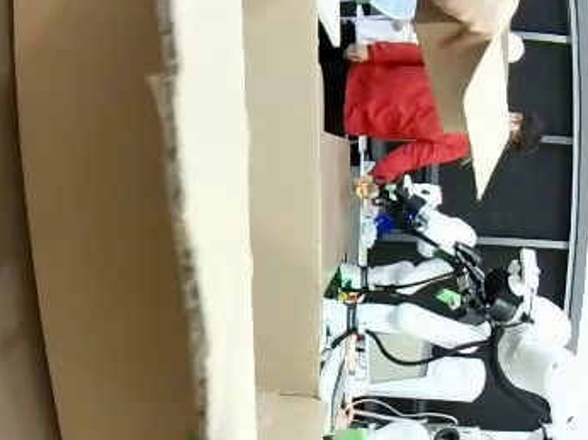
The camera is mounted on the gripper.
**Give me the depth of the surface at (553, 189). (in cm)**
477.2 centimetres

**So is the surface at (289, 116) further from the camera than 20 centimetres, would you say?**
Yes

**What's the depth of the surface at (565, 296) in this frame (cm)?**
484.3 centimetres

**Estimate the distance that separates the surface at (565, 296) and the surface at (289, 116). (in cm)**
494.2 centimetres

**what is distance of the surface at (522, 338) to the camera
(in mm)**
1070 millimetres

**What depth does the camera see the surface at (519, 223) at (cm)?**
488.7 centimetres

